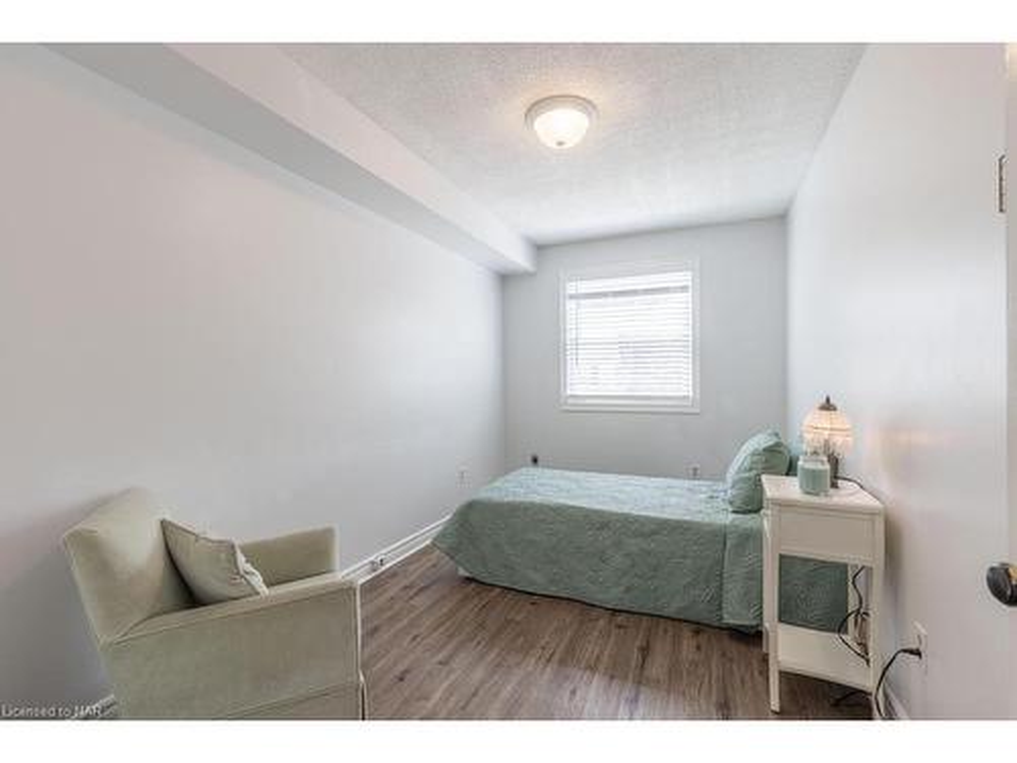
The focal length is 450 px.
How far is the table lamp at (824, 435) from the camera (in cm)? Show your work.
Edges: (827, 394), (835, 487)
True size ~ 39.5 cm
Size in the image = sqrt((835 - 827)**2 + (487 - 394)**2) = 93 px
Depth = focal length * true size / size in the image = 450 * 39.5 / 93 = 191.1 cm
